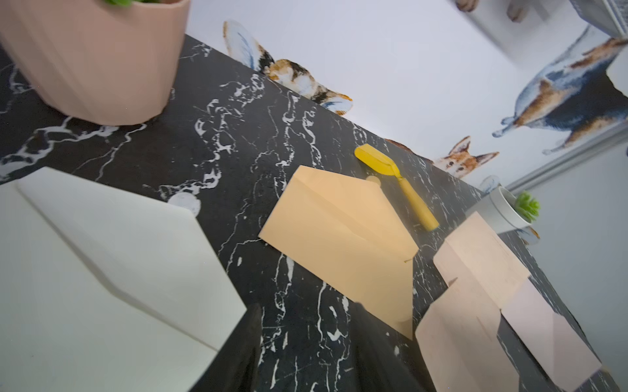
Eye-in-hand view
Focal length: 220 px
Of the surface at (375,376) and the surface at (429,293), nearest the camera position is the surface at (375,376).
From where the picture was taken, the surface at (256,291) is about 21 cm away.
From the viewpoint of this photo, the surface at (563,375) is 36 cm away.
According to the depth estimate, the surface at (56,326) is 14 cm from the camera.
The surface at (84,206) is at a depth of 18 cm.
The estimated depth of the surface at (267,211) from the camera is 26 cm.
